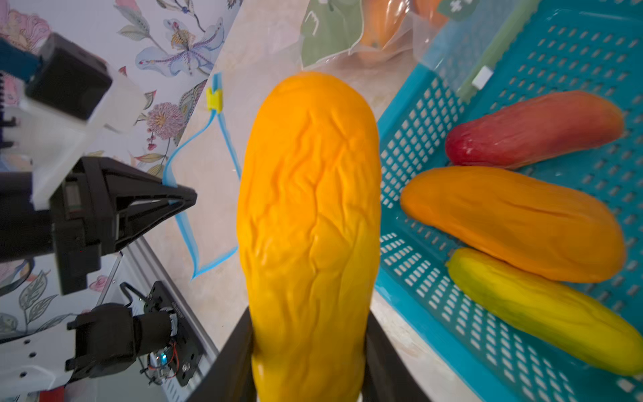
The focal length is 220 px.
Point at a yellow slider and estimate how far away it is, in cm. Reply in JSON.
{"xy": [215, 99], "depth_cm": 52.7}
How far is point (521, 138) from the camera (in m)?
0.193
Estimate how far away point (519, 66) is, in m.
0.242
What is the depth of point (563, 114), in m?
0.181
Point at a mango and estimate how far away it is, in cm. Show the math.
Pixel: (310, 208)
Edge pixels: (237, 236), (379, 237)
Size in the image = sqrt((379 - 237)^2 + (237 - 236)^2) = 142 px
Real size ≈ 4.3 cm
Depth = focal length * real size / size in the image = 220 * 4.3 / 142 = 6.7 cm
